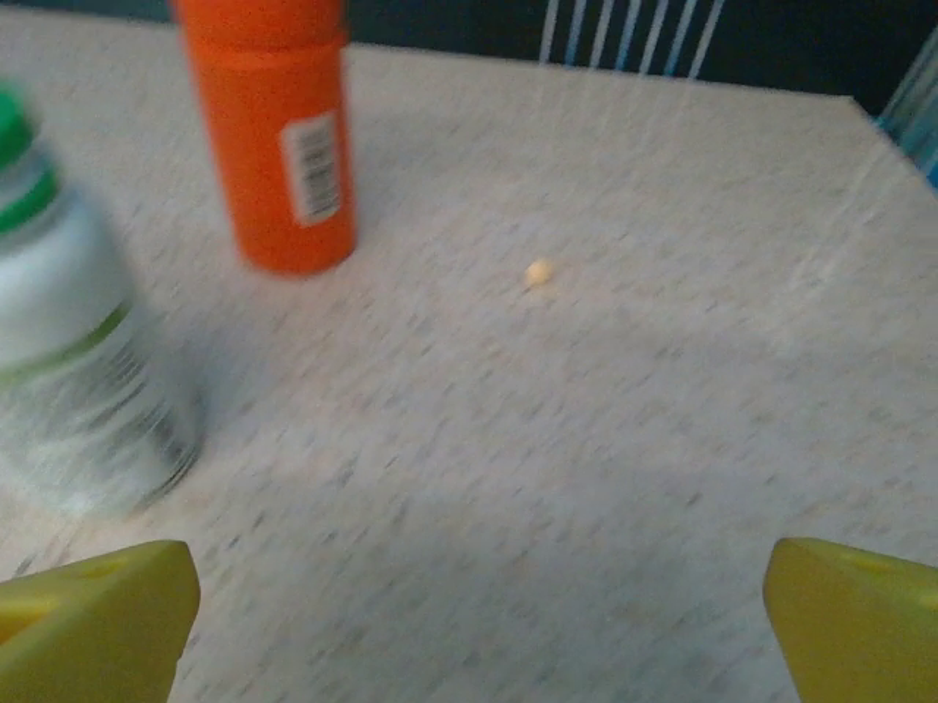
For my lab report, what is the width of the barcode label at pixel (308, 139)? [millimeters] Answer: ~18 millimeters
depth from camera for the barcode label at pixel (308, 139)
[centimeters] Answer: ~19.6 centimeters
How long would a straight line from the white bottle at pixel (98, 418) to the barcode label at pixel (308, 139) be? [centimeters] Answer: ~11.3 centimeters
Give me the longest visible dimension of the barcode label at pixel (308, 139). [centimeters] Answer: ~3.8 centimeters
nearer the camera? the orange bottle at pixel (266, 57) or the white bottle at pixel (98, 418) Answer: the white bottle
